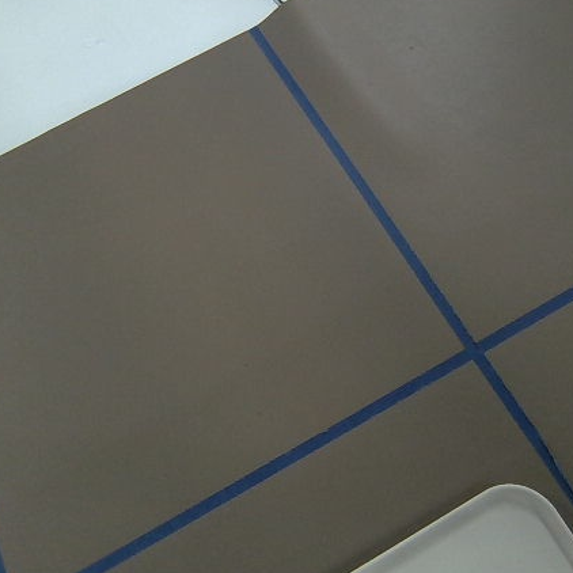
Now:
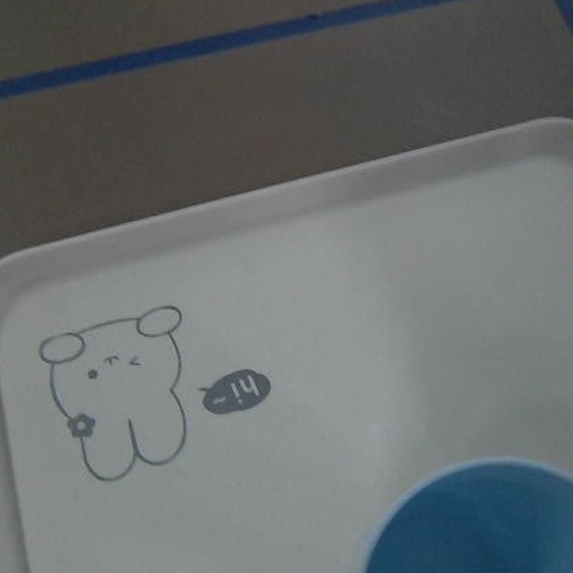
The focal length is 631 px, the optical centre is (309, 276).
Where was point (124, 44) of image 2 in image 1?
[207, 486]
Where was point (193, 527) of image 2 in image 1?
out of view
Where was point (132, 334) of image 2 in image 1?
out of view
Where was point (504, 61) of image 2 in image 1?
[457, 434]
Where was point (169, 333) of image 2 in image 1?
out of view
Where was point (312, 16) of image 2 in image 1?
[323, 432]
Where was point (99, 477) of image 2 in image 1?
out of view
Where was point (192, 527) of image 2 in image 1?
out of view
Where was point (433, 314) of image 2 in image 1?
out of view
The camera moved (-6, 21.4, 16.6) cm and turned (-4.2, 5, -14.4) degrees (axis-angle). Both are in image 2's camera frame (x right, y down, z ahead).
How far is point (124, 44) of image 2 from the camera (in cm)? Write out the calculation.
Same point in image 1: (207, 486)
Lens distortion: small
Without the rotation = (207, 486) rotated by (4.2, -5, 14.4) degrees = (109, 401)
Disparity in y = 401 - 44 = 357 px
Pixels from centre = 401 - 276 = 125 px
Depth = (focal length * move down - pixels from centre * move ahead) / disparity = (631 * 21.4 - 125 * 16.6) / 357 = (13503.4 - 2075) / 357 = 11428.4 / 357 = 32.0 cm
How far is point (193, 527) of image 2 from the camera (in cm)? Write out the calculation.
Same point in image 1: out of view, so can't triangulate
Depth by eye: about 24.7 cm
